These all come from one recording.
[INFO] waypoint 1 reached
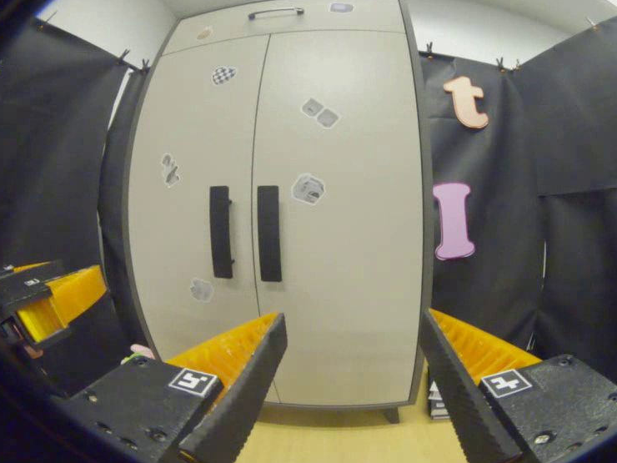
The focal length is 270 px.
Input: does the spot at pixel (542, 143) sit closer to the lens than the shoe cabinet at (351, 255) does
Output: No.
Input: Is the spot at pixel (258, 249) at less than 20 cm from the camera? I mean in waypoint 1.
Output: No.
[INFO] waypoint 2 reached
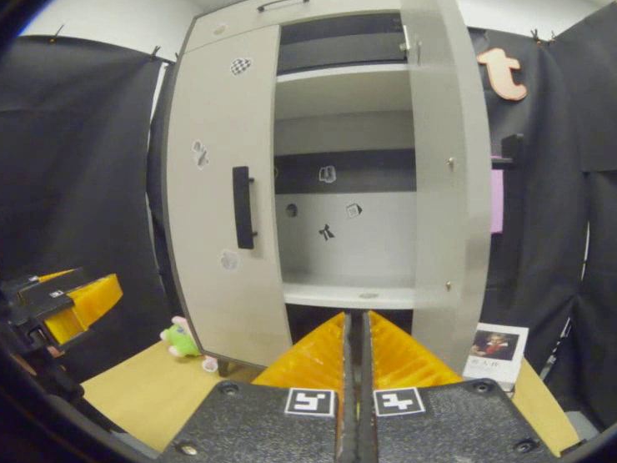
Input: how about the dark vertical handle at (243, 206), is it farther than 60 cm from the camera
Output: No.
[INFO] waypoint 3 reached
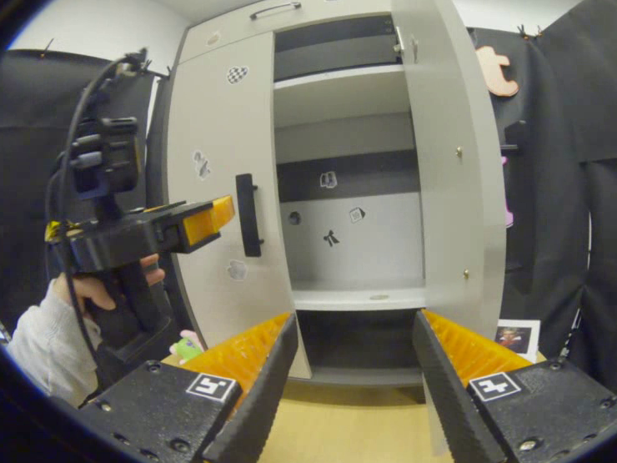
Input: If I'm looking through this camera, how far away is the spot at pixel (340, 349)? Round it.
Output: The depth is 61 cm.
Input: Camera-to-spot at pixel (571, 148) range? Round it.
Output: 60 cm from the camera.
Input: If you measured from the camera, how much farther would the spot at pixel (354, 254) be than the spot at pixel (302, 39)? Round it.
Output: by 29 cm
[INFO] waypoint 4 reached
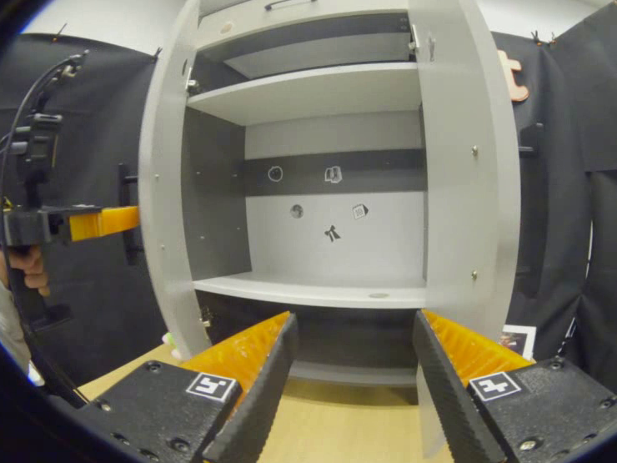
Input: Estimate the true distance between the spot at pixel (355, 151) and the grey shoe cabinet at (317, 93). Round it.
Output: Straight line: 24 cm.
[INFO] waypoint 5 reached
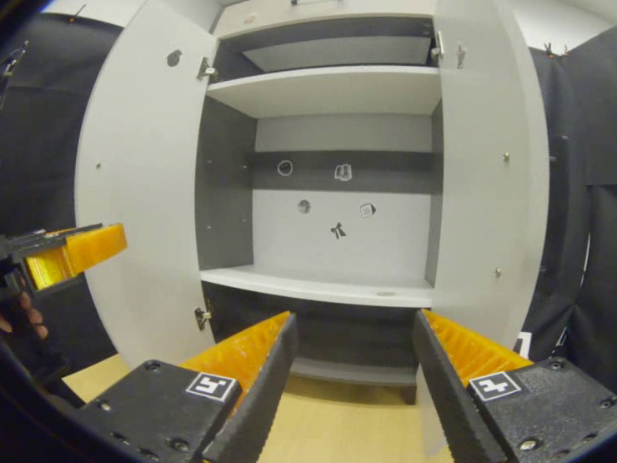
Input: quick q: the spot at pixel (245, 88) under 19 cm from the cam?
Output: No.
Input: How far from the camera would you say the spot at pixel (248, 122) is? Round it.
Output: 67 cm.
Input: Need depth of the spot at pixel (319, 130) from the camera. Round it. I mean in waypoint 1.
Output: Roughly 37 cm.
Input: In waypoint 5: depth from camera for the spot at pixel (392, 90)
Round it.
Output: Roughly 44 cm.
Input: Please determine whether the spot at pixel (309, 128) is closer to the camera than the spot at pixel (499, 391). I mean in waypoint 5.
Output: No.
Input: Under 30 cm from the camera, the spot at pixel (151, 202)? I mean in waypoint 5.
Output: No.
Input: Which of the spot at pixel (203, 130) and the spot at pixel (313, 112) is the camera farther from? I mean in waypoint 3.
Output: The spot at pixel (313, 112) is the farther one.
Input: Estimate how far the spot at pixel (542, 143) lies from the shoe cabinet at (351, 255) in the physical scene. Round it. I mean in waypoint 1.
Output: It comes to 104 cm.
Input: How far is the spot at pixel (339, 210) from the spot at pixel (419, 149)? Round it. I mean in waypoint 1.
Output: Estimated: 16 cm.
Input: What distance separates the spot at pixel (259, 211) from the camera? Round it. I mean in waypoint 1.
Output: The camera is 36 cm from the spot at pixel (259, 211).
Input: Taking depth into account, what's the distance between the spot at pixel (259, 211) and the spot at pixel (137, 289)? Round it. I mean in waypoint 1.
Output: Somewhere around 32 cm.
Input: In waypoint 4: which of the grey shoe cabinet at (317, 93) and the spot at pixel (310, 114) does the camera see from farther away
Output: The spot at pixel (310, 114) is the farther one.
